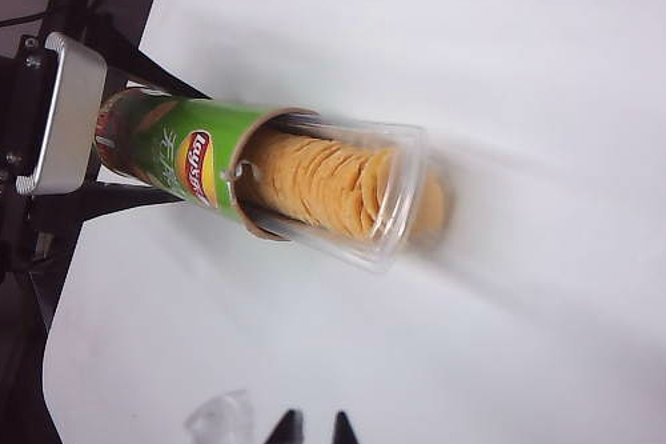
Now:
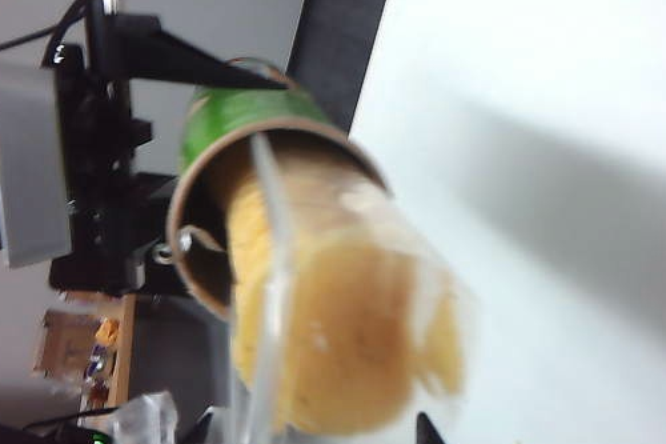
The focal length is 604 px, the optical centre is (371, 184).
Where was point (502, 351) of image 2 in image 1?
[269, 344]
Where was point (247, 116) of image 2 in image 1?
moved
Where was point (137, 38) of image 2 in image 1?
moved
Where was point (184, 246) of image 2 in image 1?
moved
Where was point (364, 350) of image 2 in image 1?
moved
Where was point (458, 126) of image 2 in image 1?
hidden
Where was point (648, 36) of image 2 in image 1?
[394, 60]
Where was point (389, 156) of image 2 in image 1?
hidden
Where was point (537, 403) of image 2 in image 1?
[300, 388]
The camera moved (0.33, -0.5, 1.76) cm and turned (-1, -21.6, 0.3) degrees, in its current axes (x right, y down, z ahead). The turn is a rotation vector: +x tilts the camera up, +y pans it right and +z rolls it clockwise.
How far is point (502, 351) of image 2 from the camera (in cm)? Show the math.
Same point in image 1: (269, 344)
Lens distortion: small
Without the rotation = (269, 344) rotated by (1, 21.6, -0.3) degrees = (500, 334)
Disparity in y = 334 - 351 = -17 px
Pixels from centre = 334 - 184 = 150 px
Depth = (focal length * move down - pixels from centre * move ahead) / disparity = (604 * (-0.5) - 150 * 1.76) / (-17) = (-302 - 264) / (-17) = -566 / (-17) = 33.3 cm
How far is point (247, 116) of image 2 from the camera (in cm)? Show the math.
Same point in image 1: it moved, so can't triangulate
Estimated depth ≈ 22.0 cm
